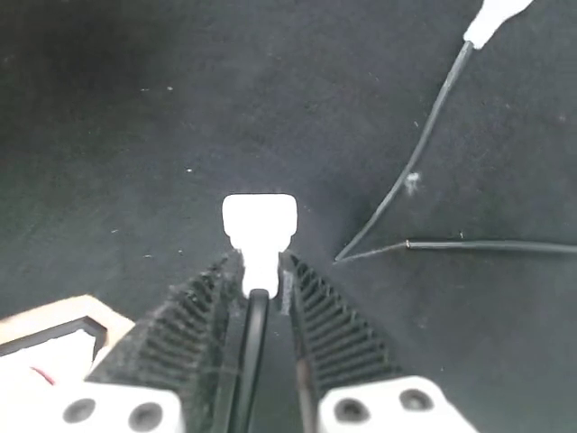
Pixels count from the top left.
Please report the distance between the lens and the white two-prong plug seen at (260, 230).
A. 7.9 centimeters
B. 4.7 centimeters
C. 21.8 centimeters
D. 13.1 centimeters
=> D. 13.1 centimeters
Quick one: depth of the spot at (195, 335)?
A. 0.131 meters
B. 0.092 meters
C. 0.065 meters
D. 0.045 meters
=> B. 0.092 meters
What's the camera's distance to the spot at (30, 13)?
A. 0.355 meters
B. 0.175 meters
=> B. 0.175 meters
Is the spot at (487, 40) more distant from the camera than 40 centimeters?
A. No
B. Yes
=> A. No
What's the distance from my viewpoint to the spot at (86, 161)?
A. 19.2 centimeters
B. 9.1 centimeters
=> A. 19.2 centimeters
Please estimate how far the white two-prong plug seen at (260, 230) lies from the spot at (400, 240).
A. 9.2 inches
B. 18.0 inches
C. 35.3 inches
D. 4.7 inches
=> D. 4.7 inches
